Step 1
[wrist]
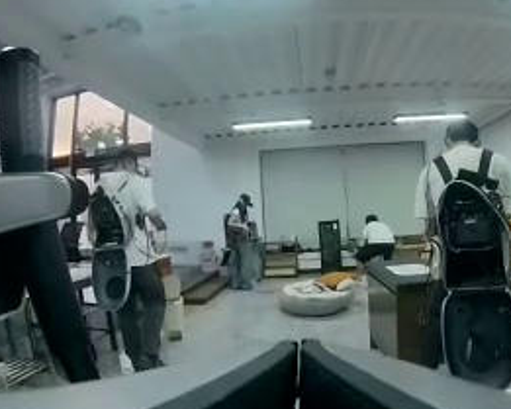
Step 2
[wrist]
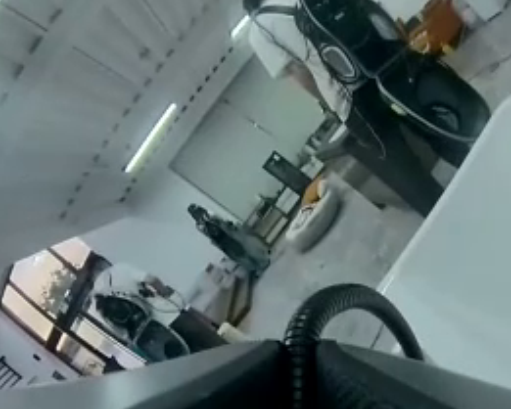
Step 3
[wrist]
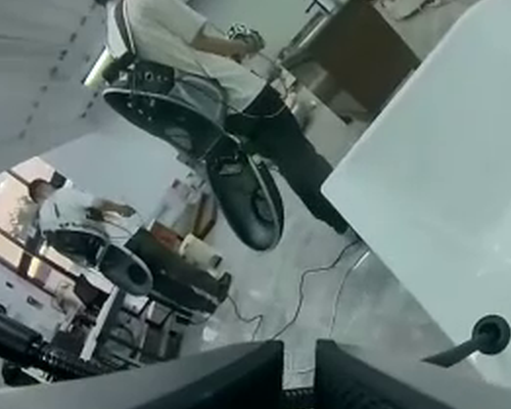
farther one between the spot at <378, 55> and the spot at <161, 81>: the spot at <378, 55>
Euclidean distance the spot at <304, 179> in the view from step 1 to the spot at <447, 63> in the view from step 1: 353 centimeters
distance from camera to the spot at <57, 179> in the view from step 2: 332 centimeters
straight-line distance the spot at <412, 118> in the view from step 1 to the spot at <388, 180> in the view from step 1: 189 centimeters
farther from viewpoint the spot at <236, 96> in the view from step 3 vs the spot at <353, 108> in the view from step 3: the spot at <353, 108> in the view from step 3
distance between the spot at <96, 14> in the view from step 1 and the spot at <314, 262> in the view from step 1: 521 centimeters
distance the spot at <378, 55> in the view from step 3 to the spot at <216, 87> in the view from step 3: 101 centimeters
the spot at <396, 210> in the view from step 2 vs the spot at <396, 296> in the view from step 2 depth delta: 148 centimeters
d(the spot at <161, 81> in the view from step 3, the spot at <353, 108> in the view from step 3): 125 centimeters
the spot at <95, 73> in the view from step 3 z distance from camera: 374 centimeters
